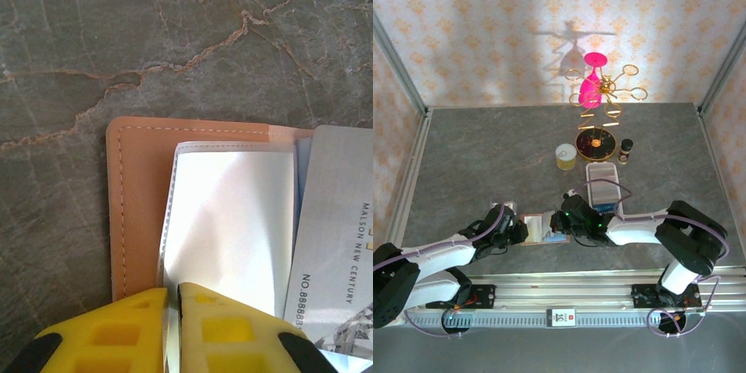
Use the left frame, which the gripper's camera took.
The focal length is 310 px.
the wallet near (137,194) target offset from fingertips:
0.4 in to the left / 1.2 in up / 0.5 in forward
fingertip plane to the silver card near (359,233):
1.0 in
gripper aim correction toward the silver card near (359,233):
2.7 in to the right / 0.3 in up
